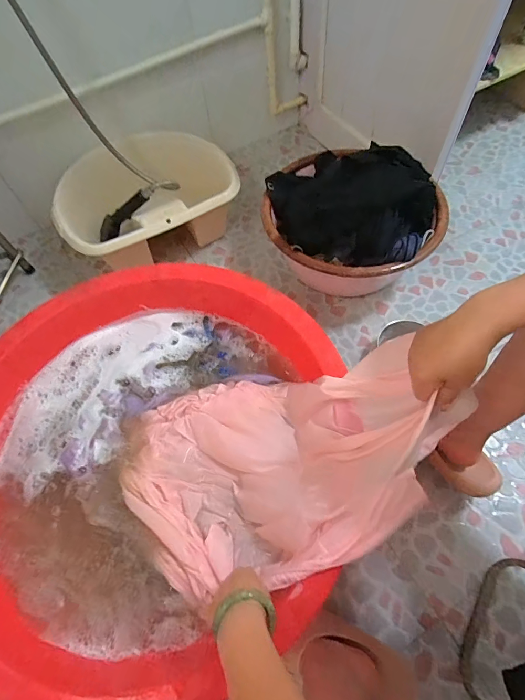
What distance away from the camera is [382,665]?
0.49m

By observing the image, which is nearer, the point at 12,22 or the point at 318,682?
the point at 318,682

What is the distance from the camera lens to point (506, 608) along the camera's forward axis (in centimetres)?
58.2

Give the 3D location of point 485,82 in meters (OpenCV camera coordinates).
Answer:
(0.611, -0.732, 0.985)

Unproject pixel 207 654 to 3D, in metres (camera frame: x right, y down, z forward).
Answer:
(-0.072, 0.395, 0.466)

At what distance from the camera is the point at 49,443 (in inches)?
25.87

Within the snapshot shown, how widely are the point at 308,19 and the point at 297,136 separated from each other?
1.004ft

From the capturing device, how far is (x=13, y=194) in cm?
95.8

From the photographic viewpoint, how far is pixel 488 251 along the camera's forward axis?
3.097ft

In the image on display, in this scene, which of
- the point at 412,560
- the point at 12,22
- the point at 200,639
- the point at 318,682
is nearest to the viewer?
the point at 318,682

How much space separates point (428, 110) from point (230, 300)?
776 millimetres

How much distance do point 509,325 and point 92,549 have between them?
64.6 centimetres

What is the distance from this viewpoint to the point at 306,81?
42.41 inches

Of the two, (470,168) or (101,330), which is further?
(470,168)

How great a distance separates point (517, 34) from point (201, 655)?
167.5cm

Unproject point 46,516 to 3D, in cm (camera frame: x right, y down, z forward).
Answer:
(-36.9, 28.5, 61.6)

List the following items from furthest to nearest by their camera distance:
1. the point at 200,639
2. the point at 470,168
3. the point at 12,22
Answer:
the point at 470,168
the point at 12,22
the point at 200,639

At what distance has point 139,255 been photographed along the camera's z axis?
89.4 cm

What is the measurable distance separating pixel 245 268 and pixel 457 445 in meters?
0.65

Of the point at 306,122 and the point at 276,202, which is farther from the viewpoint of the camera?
the point at 306,122

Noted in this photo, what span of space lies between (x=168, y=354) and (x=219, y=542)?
0.37 m

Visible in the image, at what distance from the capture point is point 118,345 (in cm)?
76.3

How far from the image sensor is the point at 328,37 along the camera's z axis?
35.89 inches
